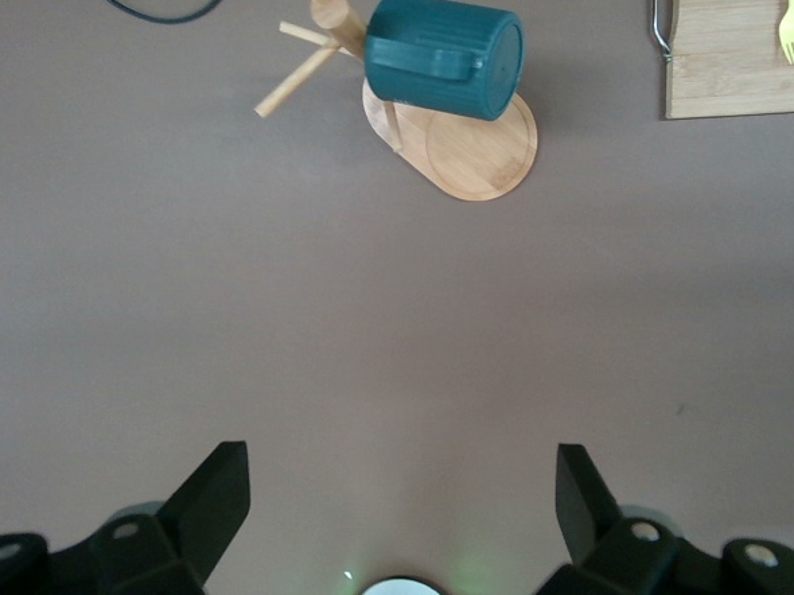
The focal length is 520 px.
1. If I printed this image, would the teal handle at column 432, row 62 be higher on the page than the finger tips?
Yes.
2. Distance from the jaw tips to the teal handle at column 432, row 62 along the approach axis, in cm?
That'd be 20.2 cm.
